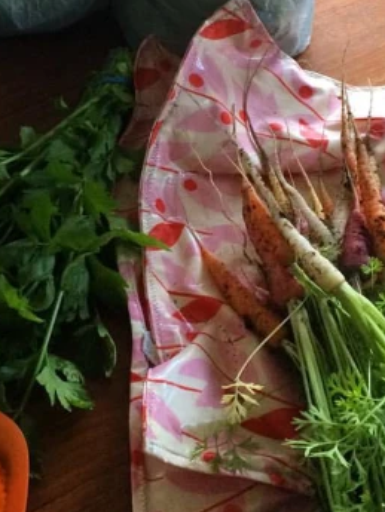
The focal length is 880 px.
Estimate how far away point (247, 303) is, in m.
0.641
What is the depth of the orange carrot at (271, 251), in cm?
65.3
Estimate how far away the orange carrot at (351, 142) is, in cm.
71.0
